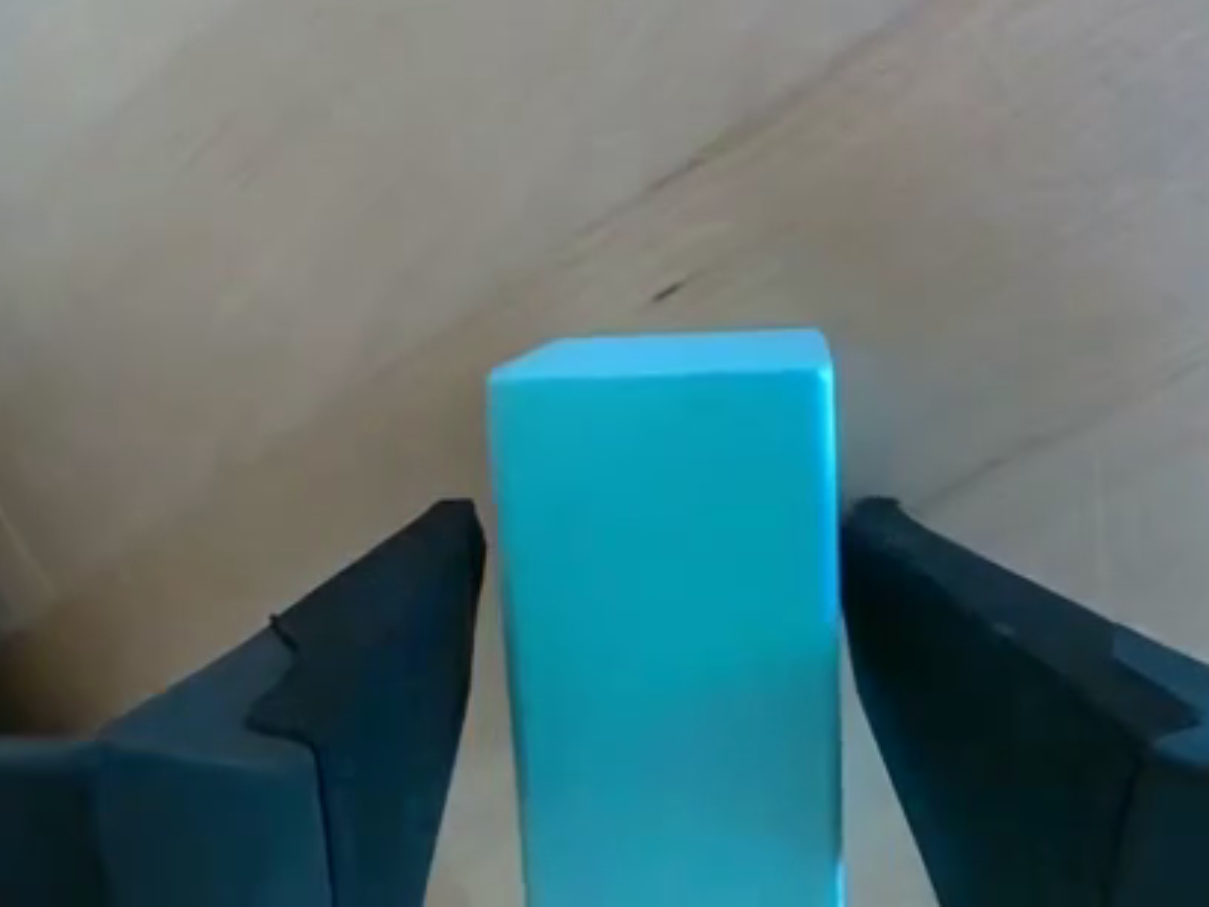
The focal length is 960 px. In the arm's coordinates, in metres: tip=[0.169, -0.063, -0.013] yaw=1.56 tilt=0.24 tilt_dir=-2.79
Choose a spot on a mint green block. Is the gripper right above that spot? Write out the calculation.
Mint green block: pixel (668, 594)
Where the gripper would land: (641, 552)
Offset right in the image ~ 0.002 m
Offset up in the image ~ 0.003 m
Image right, in the arm's axes = (cos(yaw), sin(yaw)) = (cos(1.56), sin(1.56)) = (0.011, 1.000)
Image up, in the arm's axes = (-sin(yaw), cos(yaw)) = (-1.000, 0.011)
Move = offset right * image right + offset up * image up = 0.002 * (0.011, 1.000) + 0.003 * (-1.000, 0.011) = (-0.003, 0.002) m
Target = tip + move = (0.169, -0.063) + (-0.003, 0.002) = (0.166, -0.061) m
Length of the move = sqrt((-0.003)**2 + 0.002**2) = 0.004 m
Lined up (within 0.02 m)? 0.004 < 0.02, so yes
